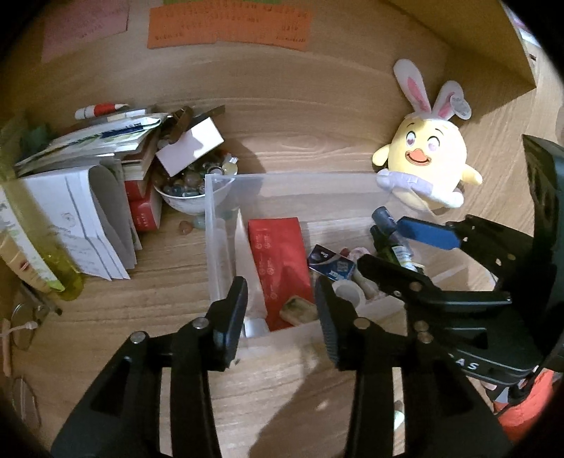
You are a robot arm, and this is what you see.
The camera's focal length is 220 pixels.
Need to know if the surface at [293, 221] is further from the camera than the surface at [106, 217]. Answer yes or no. Yes
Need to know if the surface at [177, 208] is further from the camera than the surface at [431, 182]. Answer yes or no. No
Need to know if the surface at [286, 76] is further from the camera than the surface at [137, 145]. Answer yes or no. Yes
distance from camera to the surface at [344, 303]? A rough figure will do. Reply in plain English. Depth: 9 centimetres.
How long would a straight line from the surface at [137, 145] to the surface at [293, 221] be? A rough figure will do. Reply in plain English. The distance is about 17 centimetres.
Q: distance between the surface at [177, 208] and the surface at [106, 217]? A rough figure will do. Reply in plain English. 10 centimetres or so.
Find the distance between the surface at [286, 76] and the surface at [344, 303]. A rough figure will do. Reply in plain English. Approximately 29 centimetres.
